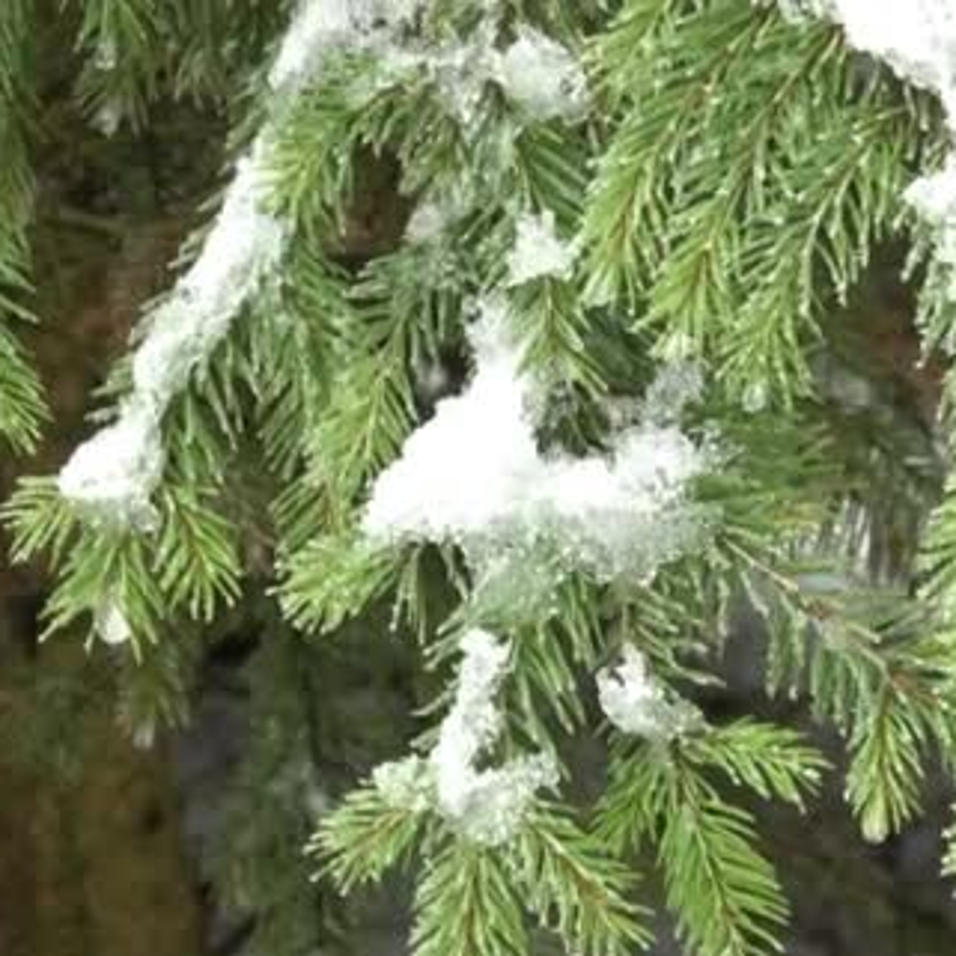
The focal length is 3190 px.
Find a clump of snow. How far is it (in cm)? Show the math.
Location: (177, 352)
Opposite edges: (93, 513), (266, 141)
Apparent span = √((266 - 93)² + (513 - 141)²) = 410 px
Real span ≈ 12.0 cm
Distance = focal length × real span / apparent span = 3190 × 12.0 / 410 = 93.4 cm
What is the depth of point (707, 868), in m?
0.869
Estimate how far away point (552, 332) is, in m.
0.891
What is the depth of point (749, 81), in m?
0.844
